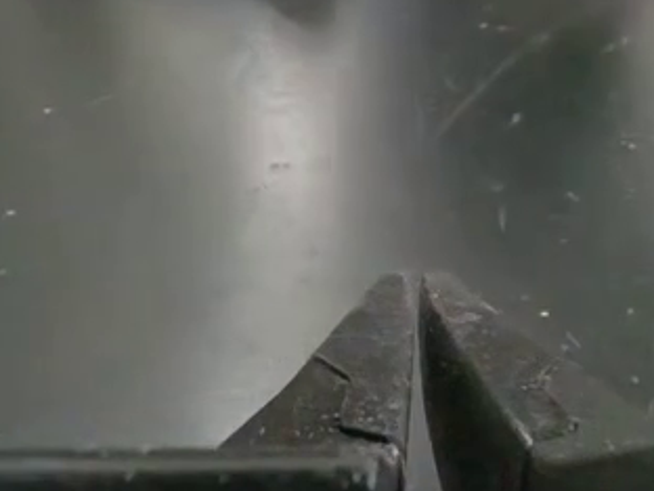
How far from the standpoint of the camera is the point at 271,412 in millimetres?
66

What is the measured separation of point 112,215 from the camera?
0.258 meters

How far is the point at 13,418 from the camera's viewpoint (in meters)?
0.226

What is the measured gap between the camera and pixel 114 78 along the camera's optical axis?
0.289 m

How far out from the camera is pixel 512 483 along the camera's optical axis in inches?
2.49

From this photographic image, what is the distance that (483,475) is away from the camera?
72 millimetres

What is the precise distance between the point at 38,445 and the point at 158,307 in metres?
0.055

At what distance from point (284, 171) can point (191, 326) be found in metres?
0.069

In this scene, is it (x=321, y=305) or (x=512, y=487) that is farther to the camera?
(x=321, y=305)

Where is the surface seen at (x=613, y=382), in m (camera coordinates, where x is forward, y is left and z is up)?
(0.225, -0.095, -0.045)

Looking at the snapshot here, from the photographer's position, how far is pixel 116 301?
0.798ft

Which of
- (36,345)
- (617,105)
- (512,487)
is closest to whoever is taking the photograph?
(512,487)

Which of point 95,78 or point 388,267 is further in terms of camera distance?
point 95,78

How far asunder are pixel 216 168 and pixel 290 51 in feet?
0.218

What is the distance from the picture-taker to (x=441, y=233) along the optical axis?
25.2 centimetres

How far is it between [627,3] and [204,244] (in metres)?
0.222

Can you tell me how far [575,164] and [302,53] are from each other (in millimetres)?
123

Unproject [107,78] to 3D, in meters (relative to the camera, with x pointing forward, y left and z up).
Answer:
(0.289, 0.092, 0.071)

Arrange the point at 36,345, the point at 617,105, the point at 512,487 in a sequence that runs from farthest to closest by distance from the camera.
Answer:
the point at 617,105, the point at 36,345, the point at 512,487

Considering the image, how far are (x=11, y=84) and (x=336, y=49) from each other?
0.137 metres

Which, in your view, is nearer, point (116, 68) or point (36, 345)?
point (36, 345)

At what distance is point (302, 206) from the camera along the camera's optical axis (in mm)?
258

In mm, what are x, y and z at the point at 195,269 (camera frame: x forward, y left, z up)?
(248, 46, -8)
